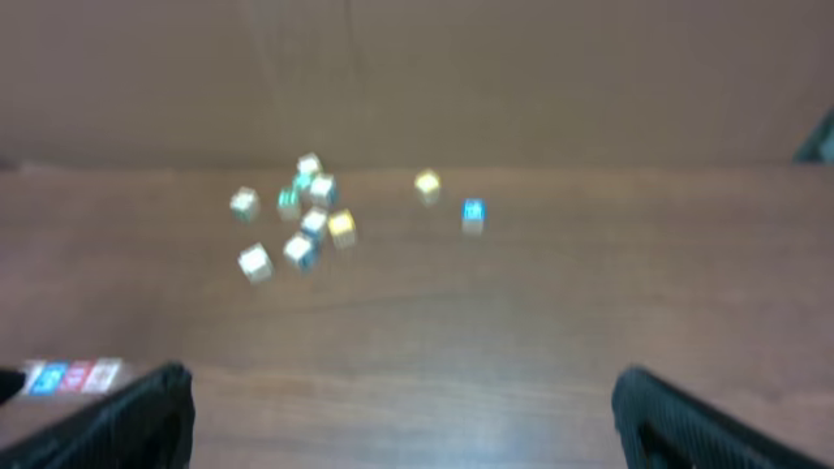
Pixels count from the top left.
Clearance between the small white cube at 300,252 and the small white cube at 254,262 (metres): 0.021
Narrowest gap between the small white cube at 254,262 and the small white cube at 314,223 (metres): 0.059
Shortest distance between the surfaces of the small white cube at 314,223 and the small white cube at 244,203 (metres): 0.086
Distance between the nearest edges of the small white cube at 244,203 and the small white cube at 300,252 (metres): 0.116
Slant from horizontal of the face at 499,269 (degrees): 0
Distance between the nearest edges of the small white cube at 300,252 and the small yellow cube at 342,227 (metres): 0.027
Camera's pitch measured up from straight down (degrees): 42
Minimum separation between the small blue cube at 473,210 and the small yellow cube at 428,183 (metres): 0.044
